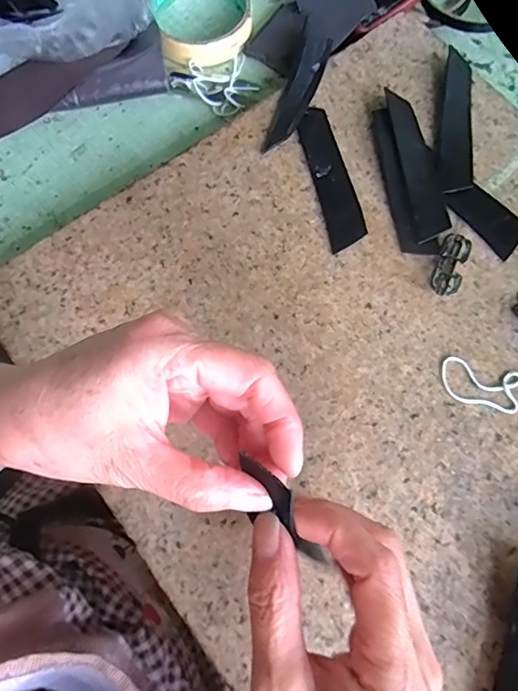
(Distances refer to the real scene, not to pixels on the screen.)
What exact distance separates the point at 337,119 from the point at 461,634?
34.0 centimetres

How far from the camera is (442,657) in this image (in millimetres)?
265

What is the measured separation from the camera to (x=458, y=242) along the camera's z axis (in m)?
0.331

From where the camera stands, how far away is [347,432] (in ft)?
0.981

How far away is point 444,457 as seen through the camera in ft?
0.970

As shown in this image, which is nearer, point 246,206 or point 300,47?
point 246,206

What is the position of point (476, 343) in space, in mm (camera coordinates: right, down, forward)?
(139, -1, 317)

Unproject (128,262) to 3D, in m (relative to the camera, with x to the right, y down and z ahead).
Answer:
(-0.086, -0.055, 0.330)

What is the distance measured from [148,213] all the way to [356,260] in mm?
145

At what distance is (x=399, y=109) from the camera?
1.197ft

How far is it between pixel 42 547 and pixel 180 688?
144 millimetres

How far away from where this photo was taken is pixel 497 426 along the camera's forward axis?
0.988 feet

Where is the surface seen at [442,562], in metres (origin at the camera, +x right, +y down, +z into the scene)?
(0.103, 0.121, 0.279)

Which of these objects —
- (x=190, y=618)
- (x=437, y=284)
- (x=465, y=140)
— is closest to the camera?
(x=190, y=618)

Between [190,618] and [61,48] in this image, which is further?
[61,48]

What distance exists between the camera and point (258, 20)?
42.0 cm

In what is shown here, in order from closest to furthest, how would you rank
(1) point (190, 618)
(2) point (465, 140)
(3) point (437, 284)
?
(1) point (190, 618) < (3) point (437, 284) < (2) point (465, 140)

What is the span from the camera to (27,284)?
325mm

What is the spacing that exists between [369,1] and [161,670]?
1.700ft

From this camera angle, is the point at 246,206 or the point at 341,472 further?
the point at 246,206

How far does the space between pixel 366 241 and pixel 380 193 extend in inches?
1.57

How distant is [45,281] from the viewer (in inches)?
12.81

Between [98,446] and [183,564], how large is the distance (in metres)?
0.130
